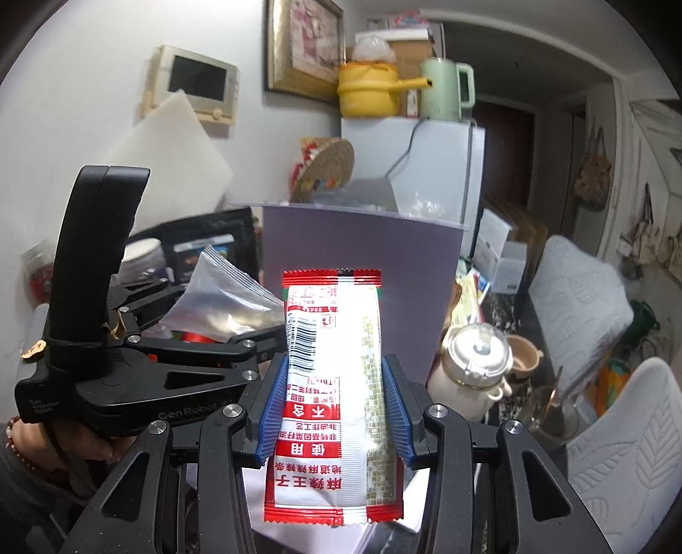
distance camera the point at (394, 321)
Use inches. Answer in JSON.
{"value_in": 10.5}
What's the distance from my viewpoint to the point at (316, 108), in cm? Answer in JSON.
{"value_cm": 76.6}
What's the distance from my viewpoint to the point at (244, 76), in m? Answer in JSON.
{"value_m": 0.451}
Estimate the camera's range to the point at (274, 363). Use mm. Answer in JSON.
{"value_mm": 107}
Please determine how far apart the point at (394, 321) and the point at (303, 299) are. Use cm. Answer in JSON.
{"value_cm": 15.2}
